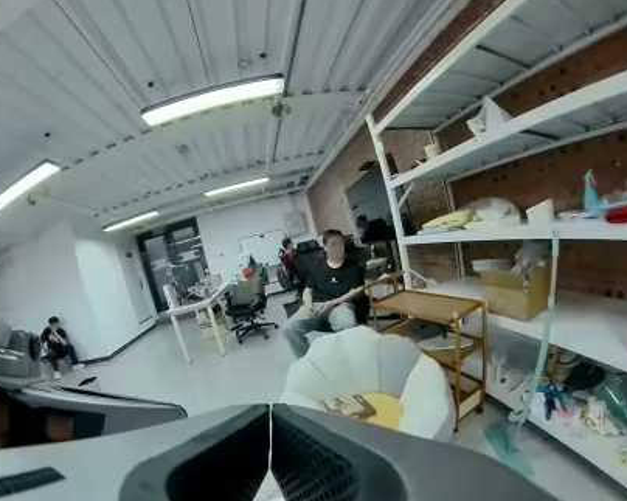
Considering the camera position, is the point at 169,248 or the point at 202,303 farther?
the point at 169,248

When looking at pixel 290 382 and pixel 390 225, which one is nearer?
pixel 290 382

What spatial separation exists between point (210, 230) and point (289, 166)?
214.8 cm

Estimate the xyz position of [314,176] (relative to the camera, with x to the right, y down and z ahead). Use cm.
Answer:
(3.6, -157.0, 501.7)

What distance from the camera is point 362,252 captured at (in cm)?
225.5

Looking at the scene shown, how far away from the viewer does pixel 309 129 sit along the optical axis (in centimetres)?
362.7

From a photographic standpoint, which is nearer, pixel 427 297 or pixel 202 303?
pixel 427 297

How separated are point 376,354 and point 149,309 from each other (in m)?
5.443

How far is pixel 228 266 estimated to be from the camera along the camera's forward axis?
4911mm

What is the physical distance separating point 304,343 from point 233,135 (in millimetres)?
2934

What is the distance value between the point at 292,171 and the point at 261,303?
3.117 metres

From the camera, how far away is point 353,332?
1.317 metres

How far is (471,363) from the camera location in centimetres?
126.1

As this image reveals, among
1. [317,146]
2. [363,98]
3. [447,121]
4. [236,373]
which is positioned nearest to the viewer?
[447,121]

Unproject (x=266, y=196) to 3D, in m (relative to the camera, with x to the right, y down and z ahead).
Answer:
(-1.031, -1.232, 5.241)

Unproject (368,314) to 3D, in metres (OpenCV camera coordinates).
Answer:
(0.505, 0.559, 2.076)

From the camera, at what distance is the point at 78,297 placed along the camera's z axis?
292.5cm

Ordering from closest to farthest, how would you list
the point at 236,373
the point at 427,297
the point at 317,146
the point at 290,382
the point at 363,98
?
the point at 290,382 → the point at 427,297 → the point at 236,373 → the point at 363,98 → the point at 317,146

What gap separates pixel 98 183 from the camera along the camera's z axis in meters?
2.703

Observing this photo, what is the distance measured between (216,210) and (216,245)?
0.801m

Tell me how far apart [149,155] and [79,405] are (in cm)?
367.3

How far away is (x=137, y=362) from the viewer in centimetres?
270.0

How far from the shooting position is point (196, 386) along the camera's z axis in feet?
6.266
